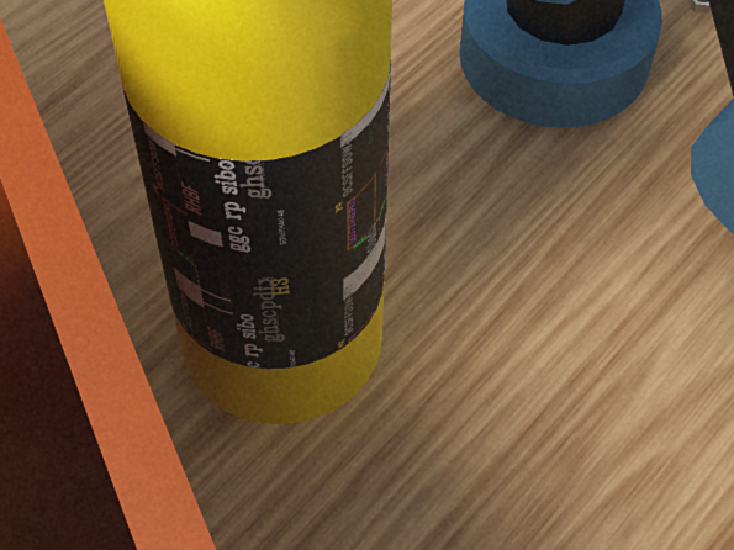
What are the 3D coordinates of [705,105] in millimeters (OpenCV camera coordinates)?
(144, -72, 550)

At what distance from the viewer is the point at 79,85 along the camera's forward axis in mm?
555

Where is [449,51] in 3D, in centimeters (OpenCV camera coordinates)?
(3.6, -9.9, 56.7)

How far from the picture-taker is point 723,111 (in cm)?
46.2

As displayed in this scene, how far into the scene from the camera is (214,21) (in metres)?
0.303

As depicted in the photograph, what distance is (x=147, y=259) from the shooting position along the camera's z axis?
503mm

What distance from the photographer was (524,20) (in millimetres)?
521

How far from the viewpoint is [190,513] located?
208 mm

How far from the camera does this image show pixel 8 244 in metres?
0.503

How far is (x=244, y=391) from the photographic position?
0.446 metres

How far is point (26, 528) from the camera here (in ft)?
1.433

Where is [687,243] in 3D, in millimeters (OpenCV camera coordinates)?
(126, -12, 509)

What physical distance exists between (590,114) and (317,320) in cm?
18.1
